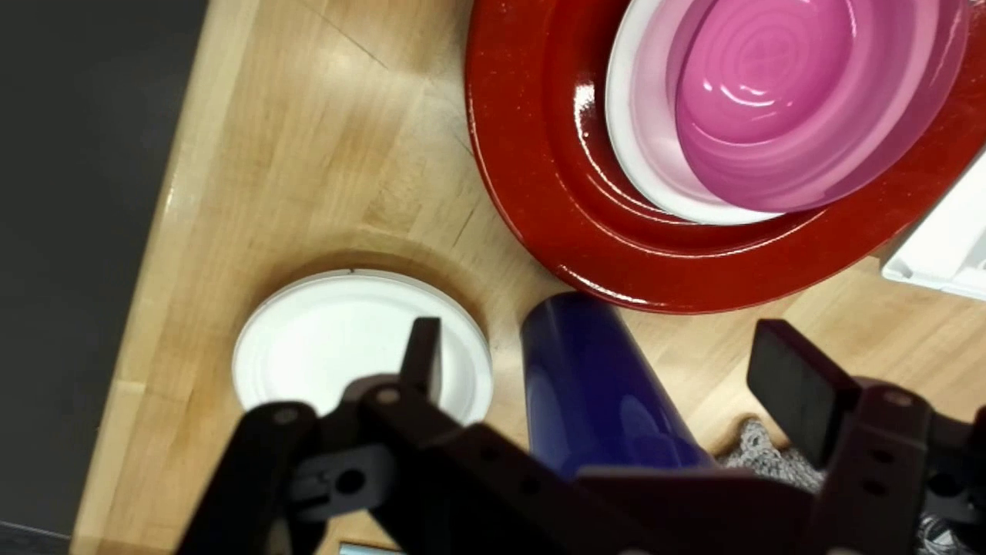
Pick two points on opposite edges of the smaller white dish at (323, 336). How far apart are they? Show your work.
Actual size ≈ 14.0 cm
Edges: (240, 335), (488, 352)
Size in the image = √((488 − 240)² + (352 − 335)²) = 249 px
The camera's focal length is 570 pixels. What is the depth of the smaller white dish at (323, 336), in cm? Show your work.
Distance = focal length × actual size ÷ size in the image = 570 × 14.0 ÷ 249 = 32.0 cm
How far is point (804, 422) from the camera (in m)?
0.134
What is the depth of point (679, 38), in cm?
24.4
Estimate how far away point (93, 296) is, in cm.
134.7
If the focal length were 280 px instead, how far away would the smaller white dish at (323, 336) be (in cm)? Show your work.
Distance = focal length × actual size ÷ size in the image = 280 × 14.0 ÷ 249 = 15.7 cm
